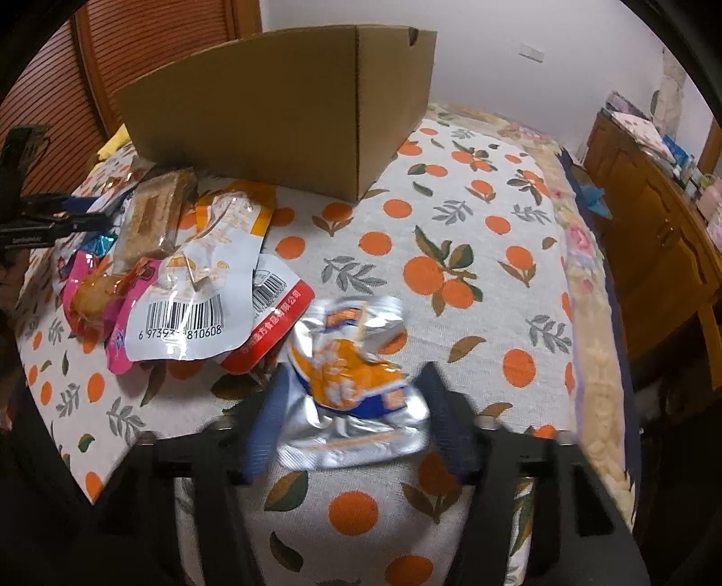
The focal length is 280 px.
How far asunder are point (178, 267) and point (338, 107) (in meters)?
0.120

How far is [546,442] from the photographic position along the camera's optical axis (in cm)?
6.2

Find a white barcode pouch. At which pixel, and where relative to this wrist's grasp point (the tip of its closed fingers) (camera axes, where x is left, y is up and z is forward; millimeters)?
(194, 289), offset (69, 41, -24)

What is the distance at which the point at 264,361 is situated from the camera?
0.128m

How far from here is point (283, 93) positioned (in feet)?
0.426

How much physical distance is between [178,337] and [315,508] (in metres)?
0.091

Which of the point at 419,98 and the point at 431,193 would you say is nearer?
the point at 431,193

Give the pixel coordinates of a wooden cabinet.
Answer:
[654,217]

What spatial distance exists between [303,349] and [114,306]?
11.8cm

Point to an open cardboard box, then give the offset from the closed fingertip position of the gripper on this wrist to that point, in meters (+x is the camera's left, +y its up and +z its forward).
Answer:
[280, 113], offset (0.048, 0.155, 0.015)

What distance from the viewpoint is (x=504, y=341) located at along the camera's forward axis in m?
0.131

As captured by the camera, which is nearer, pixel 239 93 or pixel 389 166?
pixel 239 93

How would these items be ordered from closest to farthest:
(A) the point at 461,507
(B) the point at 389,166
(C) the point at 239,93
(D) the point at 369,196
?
(A) the point at 461,507 < (C) the point at 239,93 < (D) the point at 369,196 < (B) the point at 389,166

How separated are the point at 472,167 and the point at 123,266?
303mm

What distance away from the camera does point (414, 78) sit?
191 millimetres

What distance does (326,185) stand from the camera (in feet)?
0.607

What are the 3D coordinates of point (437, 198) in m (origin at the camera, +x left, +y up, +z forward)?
(-0.063, 0.076, 0.194)

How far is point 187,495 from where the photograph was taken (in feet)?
0.281

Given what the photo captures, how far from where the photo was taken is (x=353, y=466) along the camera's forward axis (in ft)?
0.336

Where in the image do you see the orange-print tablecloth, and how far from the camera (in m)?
(451, 280), 0.153 m

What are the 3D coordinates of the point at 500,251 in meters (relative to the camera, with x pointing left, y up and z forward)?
(-0.098, 0.031, 0.165)
